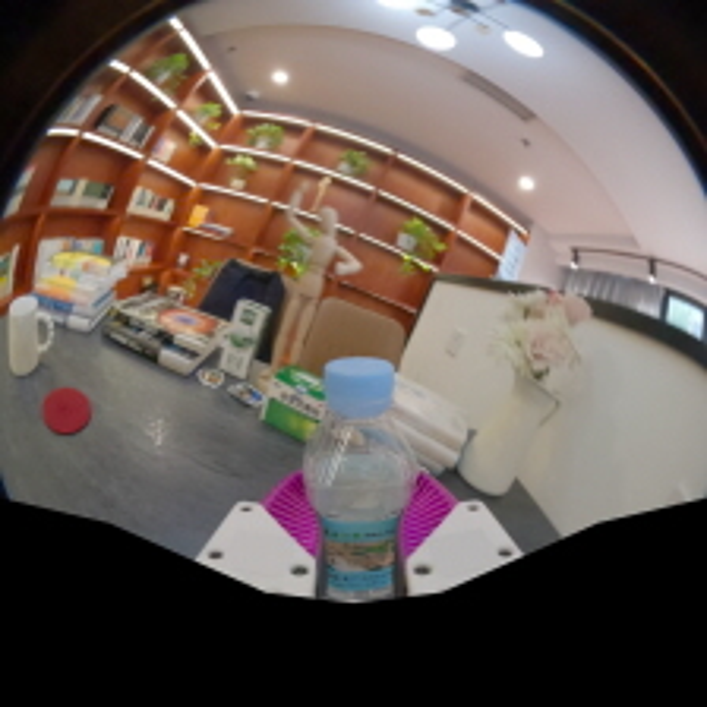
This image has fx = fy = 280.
| larger camera distance the surface at (557, 452) or the surface at (304, 216) | surface at (304, 216) |
| the surface at (572, 345) distance from viewpoint (metres) | 0.31 |
| the surface at (194, 172) depth (from camera) (metres) | 1.87 |
| the surface at (440, 235) depth (from camera) (metres) | 2.30 |
| the surface at (478, 187) distance to camera (metres) | 2.02 |
| camera-to-surface at (415, 291) distance (metres) | 2.45 |
